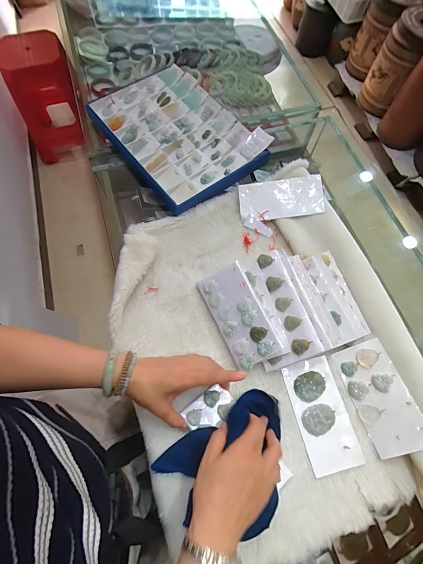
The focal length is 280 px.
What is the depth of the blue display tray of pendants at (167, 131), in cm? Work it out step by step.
Edges: (133, 83), (230, 186)
Real size ≈ 30.5 cm
Size in the image = sqrt((230 - 133)^2 + (186 - 83)^2) = 141 px
Depth = focal length * real size / size in the image = 280 * 30.5 / 141 = 60.6 cm
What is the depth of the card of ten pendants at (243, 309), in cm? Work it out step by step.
Edges: (220, 270), (266, 360)
Real size ≈ 16.2 cm
Size in the image = sqrt((266 - 220)^2 + (360 - 270)^2) = 101 px
Depth = focal length * real size / size in the image = 280 * 16.2 / 101 = 44.9 cm
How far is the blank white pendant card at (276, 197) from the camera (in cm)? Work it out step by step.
Edges: (239, 206), (323, 193)
Real size ≈ 16.2 cm
Size in the image = sqrt((323 - 239)^2 + (206 - 193)^2) = 85 px
Depth = focal length * real size / size in the image = 280 * 16.2 / 85 = 53.4 cm
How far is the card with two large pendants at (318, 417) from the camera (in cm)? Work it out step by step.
Edges: (304, 360), (341, 471)
Real size ≈ 17.6 cm
Size in the image = sqrt((341 - 304)^2 + (471 - 360)^2) = 117 px
Depth = focal length * real size / size in the image = 280 * 17.6 / 117 = 42.1 cm
